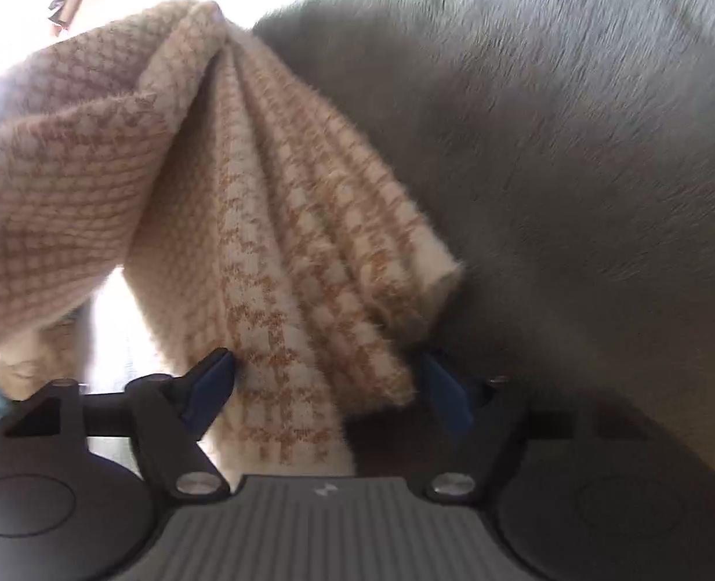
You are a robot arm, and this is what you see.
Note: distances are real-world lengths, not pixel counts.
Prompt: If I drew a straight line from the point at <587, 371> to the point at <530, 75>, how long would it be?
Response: Roughly 11.9 cm.

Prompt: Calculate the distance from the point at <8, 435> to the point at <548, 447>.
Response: It's about 9.9 cm.

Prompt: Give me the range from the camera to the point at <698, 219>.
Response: Roughly 10.9 cm.

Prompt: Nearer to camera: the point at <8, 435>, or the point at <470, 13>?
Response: That's the point at <8, 435>.

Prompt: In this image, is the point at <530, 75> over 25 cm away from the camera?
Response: no

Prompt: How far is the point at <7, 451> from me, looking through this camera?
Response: That's 5.1 cm.

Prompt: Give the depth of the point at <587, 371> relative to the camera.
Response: Maybe 13.3 cm.

